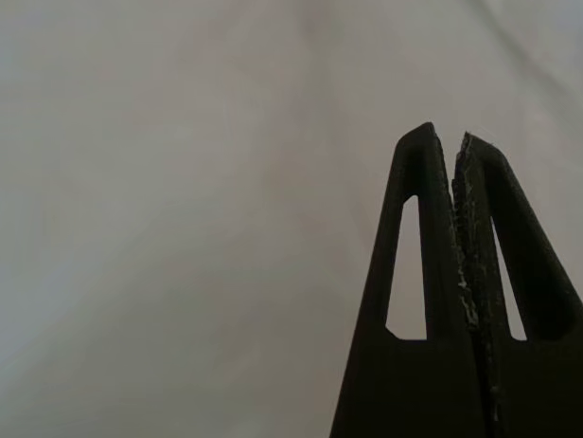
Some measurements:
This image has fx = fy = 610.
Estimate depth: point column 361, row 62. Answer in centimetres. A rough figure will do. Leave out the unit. 37
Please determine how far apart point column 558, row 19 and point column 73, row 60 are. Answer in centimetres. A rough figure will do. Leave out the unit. 24
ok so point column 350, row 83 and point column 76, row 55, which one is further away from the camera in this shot point column 350, row 83
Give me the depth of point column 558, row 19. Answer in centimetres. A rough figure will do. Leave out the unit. 30
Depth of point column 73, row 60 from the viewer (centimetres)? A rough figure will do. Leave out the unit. 25
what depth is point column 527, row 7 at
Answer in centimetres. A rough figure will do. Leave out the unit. 33
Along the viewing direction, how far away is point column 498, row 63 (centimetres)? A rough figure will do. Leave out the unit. 34
